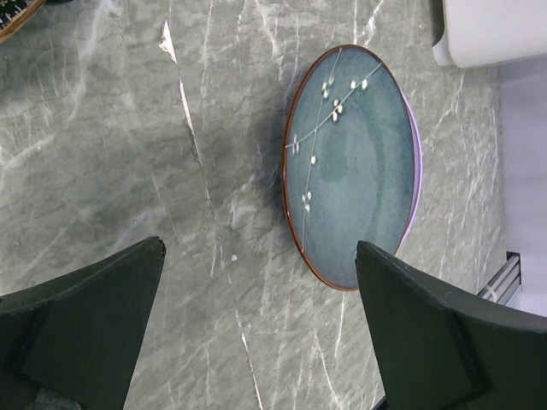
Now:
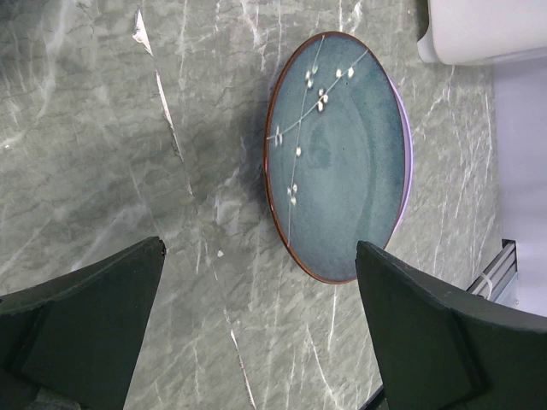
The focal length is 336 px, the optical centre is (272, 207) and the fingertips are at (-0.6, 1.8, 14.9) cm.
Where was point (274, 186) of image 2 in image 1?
[290, 193]
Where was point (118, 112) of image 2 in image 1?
[142, 117]
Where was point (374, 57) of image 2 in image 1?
[388, 70]
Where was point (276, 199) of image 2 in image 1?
[292, 205]
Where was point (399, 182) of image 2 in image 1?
[408, 192]
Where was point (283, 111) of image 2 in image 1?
[300, 120]
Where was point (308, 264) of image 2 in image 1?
[320, 270]
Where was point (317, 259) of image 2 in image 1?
[329, 265]
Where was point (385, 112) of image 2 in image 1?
[396, 123]
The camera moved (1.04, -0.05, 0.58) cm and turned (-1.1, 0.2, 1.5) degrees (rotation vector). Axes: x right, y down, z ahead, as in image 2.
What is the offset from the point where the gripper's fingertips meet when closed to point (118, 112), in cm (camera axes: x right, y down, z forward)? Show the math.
Match in image 1: (142, 117)
Lens distortion: small
Corrected for the turn = (142, 117) rotated by (1.1, -0.2, -1.5) degrees = (138, 113)
Disparity in x = 138 - 118 = 20 px
Pixels from centre = 138 - 272 = -134 px
Depth = (focal length × move right - pixels from centre × move ahead) / disparity = (336 × 1.04 - (-134) × 0.58) / 20 = (349.44 - (-77.72)) / 20 = 427.16 / 20 = 21.4 cm
Right of the camera = (x - centre x) × depth / focal length = (118 - 272) × 21.4 / 336 = -9.8 cm
Down from the camera = (y - centre y) × depth / focal length = (112 - 207) × 21.4 / 336 = -6.1 cm
Offset = (right, down, depth) - fingertips = (-9.8, -6.1, 21.4) - (-0.6, 1.8, 14.9) = (-9.2, -7.9, 6.5) cm
If I closed now, would that point be between the fingertips? no
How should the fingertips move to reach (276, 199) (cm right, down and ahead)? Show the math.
Match in image 1: (292, 205)
Lens distortion: small
Corrected for the turn = (292, 205) rotated by (1.1, -0.2, -1.5) degrees = (291, 198)
Disparity in x = 291 - 276 = 15 px
Pixels from centre = 291 - 272 = 19 px
Depth = (focal length × move right - pixels from centre × move ahead) / disparity = (336 × 1.04 - 19 × 0.58) / 15 = (349.44 - 11.02) / 15 = 338.42 / 15 = 22.6 cm
Right of the camera = (x - centre x) × depth / focal length = (276 - 272) × 22.6 / 336 = 0.3 cm
Down from the camera = (y - centre y) × depth / focal length = (199 - 207) × 22.6 / 336 = -0.5 cm
Offset = (right, down, depth) - fingertips = (0.3, -0.5, 22.6) - (-0.6, 1.8, 14.9) = (0.9, -2.3, 7.7) cm
If I closed now, would that point be between the fingertips? no
